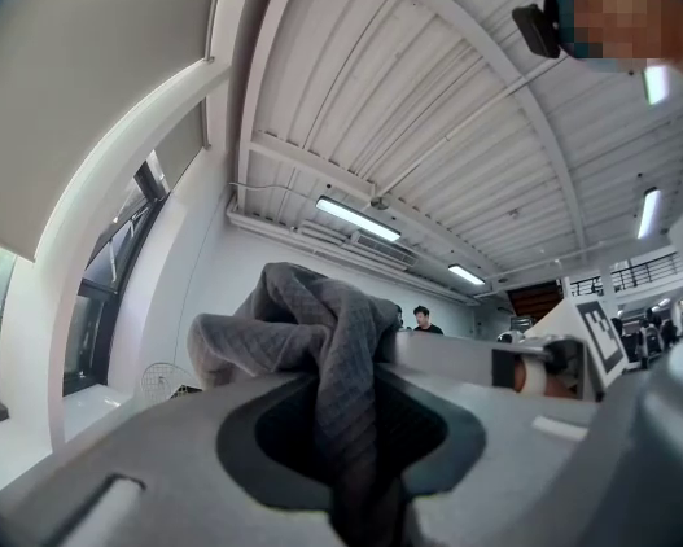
1. What's the as-the-crow-flies distance from the spot at pixel (253,248) to the spot at pixel (442,272)? Answer in feet.
About 12.5 feet.
2. Where along the depth axis is the spot at pixel (253,248), counting from the camera? Answer in feet.
About 9.8 feet.
3. What is the distance between the camera and the spot at pixel (223,353)? Answer in feet.
I'd say 0.3 feet.
4. How far away does the spot at pixel (410,178) sit from the point where this was shot? Answer in feet.
It's 6.6 feet away.
5. Give me the depth of the spot at pixel (215,201). Answer in feet.
6.3 feet.
6. How far back from the lens is the spot at pixel (485,191)? Answer in feet.
Looks like 6.2 feet.
7. between the spot at pixel (209,268) and the spot at pixel (442,272) which is further from camera
It's the spot at pixel (442,272).
8. What distance is there between the spot at pixel (223,353) and the spot at pixel (485,191)? Answer in feet.
I'd say 8.8 feet.
